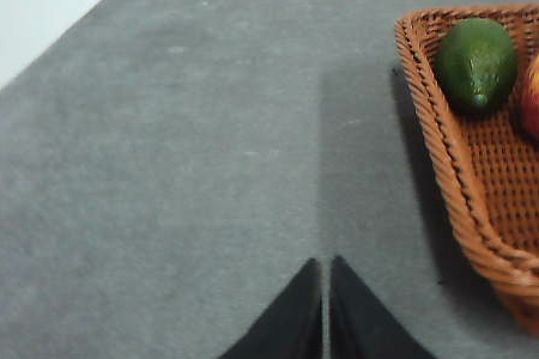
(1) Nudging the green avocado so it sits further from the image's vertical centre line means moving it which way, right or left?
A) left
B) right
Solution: B
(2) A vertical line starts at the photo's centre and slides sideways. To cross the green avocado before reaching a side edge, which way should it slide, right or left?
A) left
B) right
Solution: B
